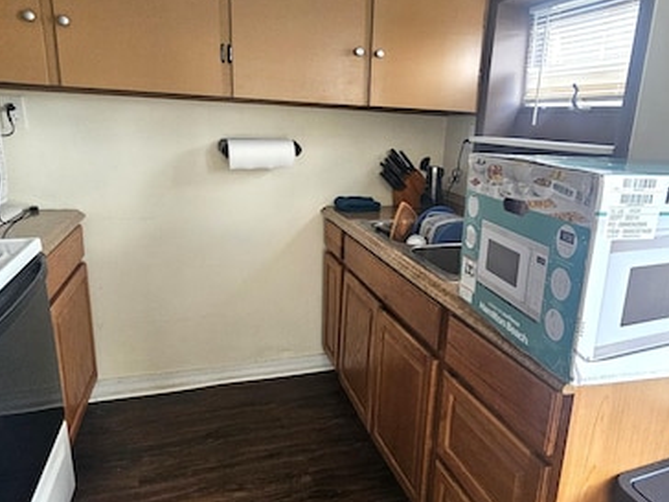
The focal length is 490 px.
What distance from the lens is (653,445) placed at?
0.99 meters

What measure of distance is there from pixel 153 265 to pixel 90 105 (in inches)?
28.4

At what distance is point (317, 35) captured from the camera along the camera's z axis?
1.99 m

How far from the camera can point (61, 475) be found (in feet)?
5.35

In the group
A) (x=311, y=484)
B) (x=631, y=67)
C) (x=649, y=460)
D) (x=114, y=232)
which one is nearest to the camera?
(x=649, y=460)

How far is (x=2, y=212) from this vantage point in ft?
6.40

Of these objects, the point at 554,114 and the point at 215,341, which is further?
the point at 215,341

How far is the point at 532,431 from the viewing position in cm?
98

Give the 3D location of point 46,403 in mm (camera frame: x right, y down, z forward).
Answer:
(-802, 434, 1476)

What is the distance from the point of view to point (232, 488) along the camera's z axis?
71.6 inches

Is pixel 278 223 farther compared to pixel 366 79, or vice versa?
pixel 278 223

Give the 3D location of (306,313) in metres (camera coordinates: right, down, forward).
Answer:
(-0.13, 0.33, 2.62)

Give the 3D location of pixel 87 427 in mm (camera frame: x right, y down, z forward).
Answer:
(-1031, 752, 2192)

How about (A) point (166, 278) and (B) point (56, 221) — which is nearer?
(B) point (56, 221)

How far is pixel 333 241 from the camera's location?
2.40 m

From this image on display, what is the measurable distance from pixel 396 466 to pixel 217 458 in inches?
28.6

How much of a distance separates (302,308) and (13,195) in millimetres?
1337

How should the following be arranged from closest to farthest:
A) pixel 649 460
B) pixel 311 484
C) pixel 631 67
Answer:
pixel 649 460 < pixel 631 67 < pixel 311 484

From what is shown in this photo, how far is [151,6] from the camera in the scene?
1828 millimetres

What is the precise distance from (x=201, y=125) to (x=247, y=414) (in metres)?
1.31

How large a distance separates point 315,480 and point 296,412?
461 mm

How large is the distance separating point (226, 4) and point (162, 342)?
153 centimetres

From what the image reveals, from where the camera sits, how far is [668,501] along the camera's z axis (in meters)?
0.91
